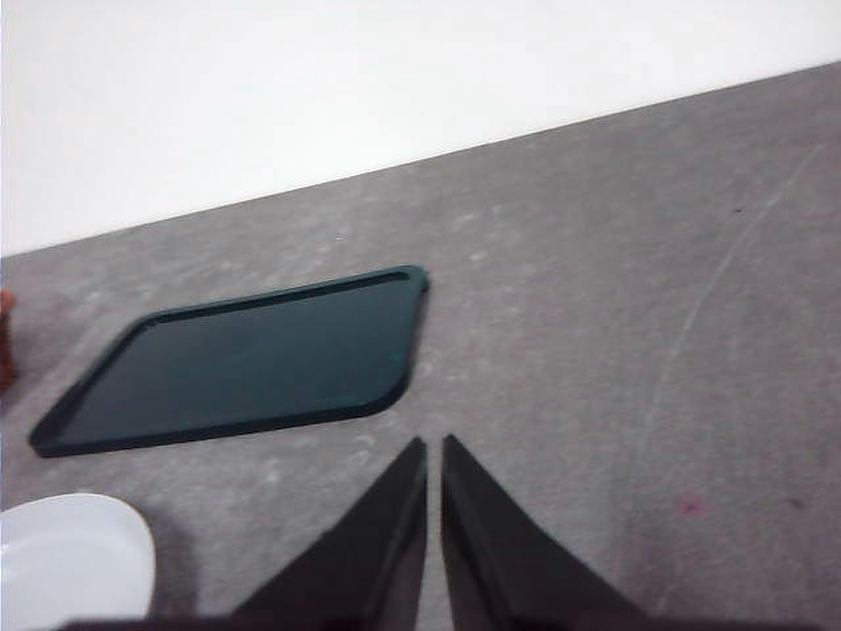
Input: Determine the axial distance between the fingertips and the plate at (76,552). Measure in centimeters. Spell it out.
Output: Thirteen centimetres
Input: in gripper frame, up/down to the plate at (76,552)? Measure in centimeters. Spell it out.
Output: Fifteen centimetres down
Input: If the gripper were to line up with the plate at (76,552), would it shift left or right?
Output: Left
